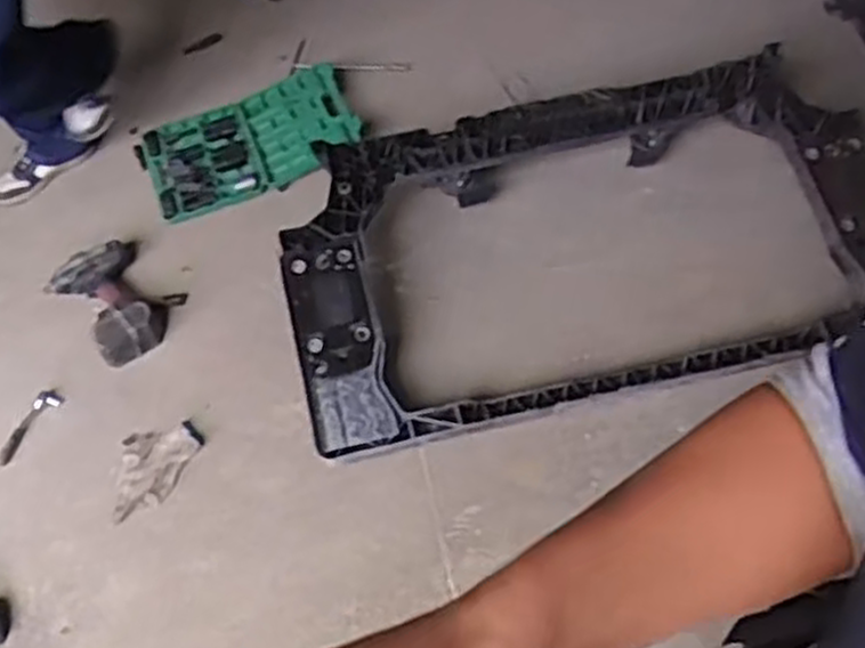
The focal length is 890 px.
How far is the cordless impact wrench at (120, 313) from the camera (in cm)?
184.1
